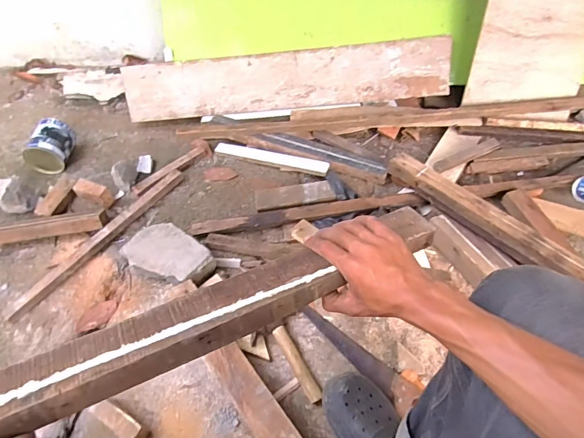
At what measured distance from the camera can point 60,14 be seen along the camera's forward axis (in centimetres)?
147.6

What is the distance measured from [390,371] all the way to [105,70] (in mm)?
1442

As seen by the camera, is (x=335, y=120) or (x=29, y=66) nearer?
(x=335, y=120)

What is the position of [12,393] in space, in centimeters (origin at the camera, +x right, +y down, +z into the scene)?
(-25.3, 15.7, 36.1)

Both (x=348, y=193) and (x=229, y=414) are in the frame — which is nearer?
(x=229, y=414)

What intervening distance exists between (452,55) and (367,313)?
1069mm

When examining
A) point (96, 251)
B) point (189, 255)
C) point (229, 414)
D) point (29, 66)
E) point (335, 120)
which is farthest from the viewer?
point (29, 66)

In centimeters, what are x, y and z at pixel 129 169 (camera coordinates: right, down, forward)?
(-46.6, -14.1, 114.7)

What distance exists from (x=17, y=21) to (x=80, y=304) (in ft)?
3.90

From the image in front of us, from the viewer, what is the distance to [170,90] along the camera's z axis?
1.27m

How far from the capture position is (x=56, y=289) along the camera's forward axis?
3.297 feet

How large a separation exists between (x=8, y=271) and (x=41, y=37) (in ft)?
3.19

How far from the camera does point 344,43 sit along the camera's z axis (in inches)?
49.39

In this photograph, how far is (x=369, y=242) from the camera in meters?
0.43

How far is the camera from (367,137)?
1.23 meters

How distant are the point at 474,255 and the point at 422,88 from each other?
0.57 meters

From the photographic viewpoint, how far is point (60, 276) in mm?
1009

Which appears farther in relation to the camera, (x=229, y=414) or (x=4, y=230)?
(x=4, y=230)

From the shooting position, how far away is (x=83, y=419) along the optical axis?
0.82 metres

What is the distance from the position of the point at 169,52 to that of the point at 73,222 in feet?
1.96

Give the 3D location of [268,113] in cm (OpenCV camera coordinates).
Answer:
(-7.2, -32.8, 124.2)

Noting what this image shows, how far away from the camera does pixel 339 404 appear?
745 millimetres

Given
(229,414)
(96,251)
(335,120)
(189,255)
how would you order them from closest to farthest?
(229,414)
(189,255)
(96,251)
(335,120)
